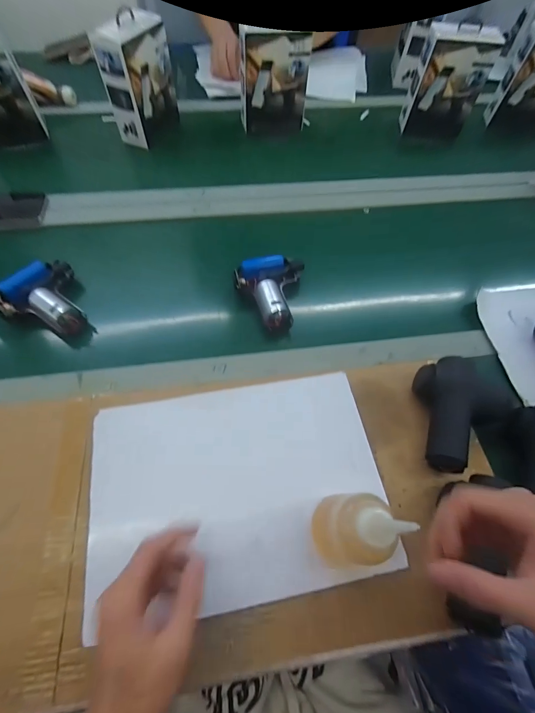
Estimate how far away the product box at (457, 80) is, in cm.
70.8
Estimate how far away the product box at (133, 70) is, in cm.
65.7
